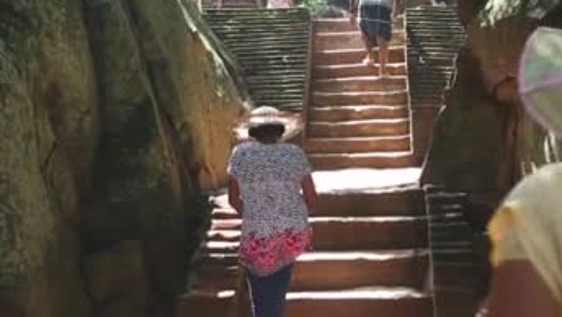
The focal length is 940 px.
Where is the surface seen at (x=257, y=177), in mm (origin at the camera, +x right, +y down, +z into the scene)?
(-138, 111, 5579)

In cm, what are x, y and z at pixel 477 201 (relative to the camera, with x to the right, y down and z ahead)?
(186, 41, 878)

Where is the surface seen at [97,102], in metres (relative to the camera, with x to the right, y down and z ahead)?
(-1.42, -0.44, 7.40)

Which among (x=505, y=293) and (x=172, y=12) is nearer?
(x=505, y=293)

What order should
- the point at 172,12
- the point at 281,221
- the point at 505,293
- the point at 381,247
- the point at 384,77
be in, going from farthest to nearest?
the point at 384,77
the point at 172,12
the point at 381,247
the point at 281,221
the point at 505,293

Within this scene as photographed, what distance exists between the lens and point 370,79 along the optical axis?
12.8 meters

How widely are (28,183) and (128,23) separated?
243 cm

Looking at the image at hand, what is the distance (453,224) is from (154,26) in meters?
3.36

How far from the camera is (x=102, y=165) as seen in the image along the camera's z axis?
7269 millimetres

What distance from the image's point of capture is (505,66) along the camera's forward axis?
25.9ft

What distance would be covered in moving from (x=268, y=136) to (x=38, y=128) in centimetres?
173

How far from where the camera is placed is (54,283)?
240 inches

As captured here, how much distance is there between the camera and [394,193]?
330 inches

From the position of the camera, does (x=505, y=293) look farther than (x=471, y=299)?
No

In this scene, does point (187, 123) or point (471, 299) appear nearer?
point (471, 299)

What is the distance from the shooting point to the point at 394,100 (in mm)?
12269

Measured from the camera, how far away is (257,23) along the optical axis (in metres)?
14.1

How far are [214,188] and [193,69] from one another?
48.2 inches

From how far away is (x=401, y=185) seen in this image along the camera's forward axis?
8931 millimetres

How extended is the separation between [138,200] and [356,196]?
2109 millimetres

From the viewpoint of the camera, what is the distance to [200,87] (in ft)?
31.5

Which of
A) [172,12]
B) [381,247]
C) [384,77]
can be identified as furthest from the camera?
[384,77]

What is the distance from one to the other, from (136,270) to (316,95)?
6058mm
